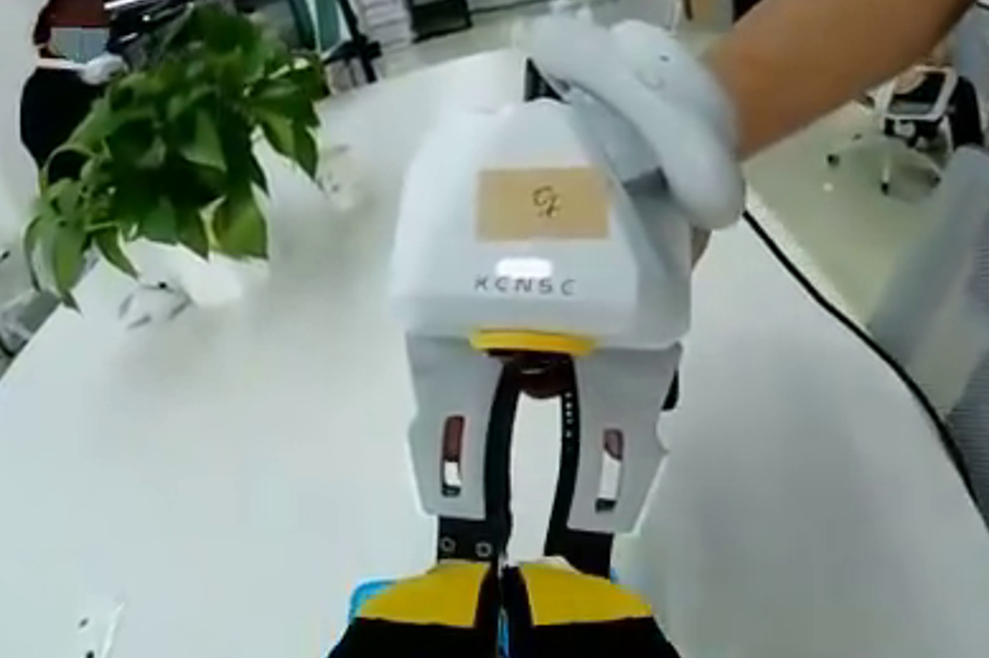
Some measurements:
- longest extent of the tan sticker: 2.5 cm.
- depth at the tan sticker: 10.2 cm.
